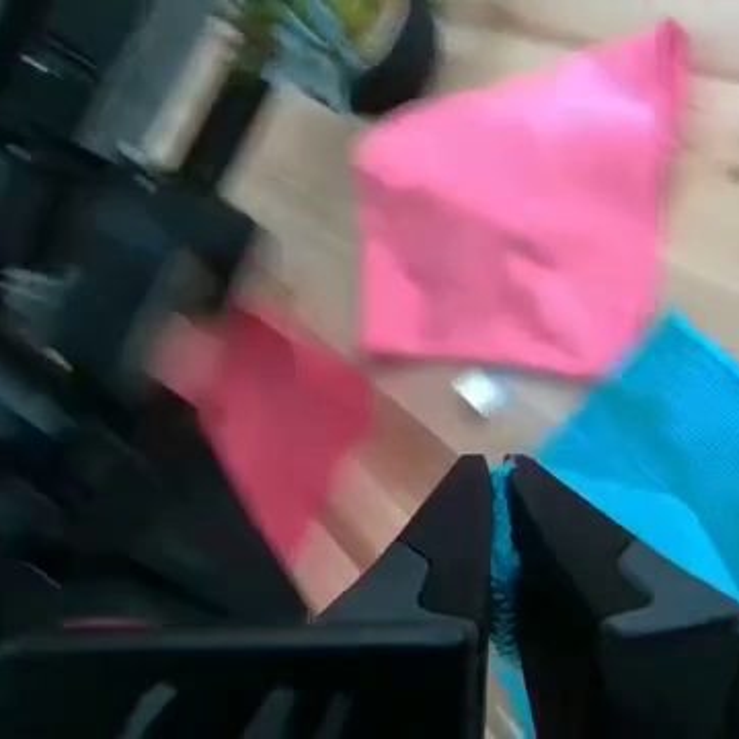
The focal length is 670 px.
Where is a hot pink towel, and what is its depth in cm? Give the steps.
Pixel: (510, 173)
Endpoints: (494, 362), (526, 77)
Apparent size = sqrt((526 - 494)^2 + (362 - 77)^2) = 287 px
True size ≈ 15.7 cm
Depth = focal length * true size / apparent size = 670 * 15.7 / 287 = 36.7 cm
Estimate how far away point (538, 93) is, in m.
0.351
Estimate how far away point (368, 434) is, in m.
0.397
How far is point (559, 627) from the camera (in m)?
0.070
